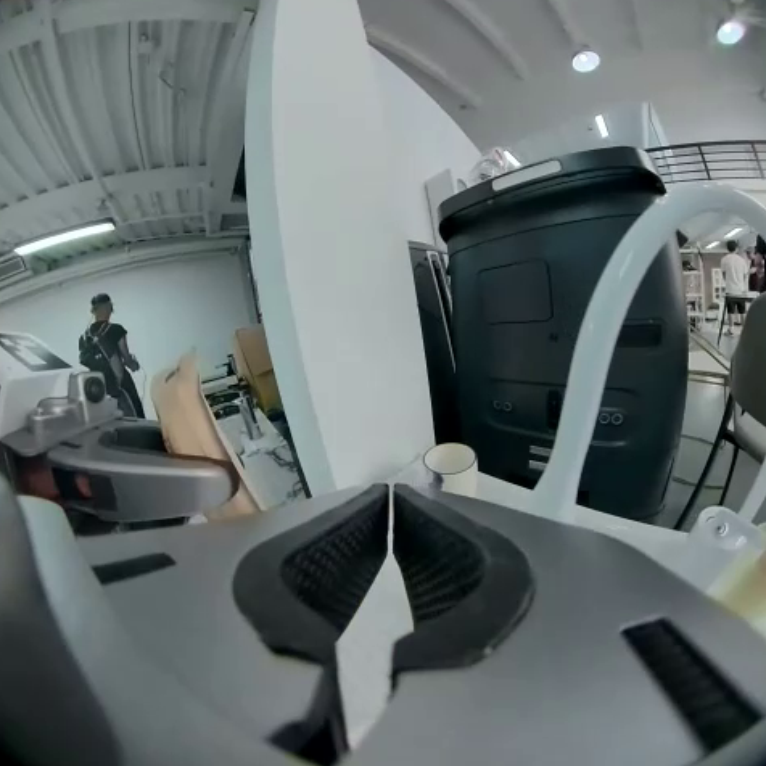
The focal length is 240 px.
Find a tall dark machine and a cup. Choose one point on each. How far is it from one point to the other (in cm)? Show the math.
Tall dark machine: at (533, 237), depth ≈ 40.2 cm
Cup: at (449, 464), depth ≈ 32.5 cm
Difference across the image ≈ 43.5 cm
Depth difference = 40.2 − 32.5 = 7.7 cm
Straight-line distance = √(difference across the image² + depth difference²) = √(43.5² + 7.7²) = 44.2 cm
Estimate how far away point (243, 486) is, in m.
0.115
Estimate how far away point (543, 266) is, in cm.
40.4
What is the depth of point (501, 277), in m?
0.471
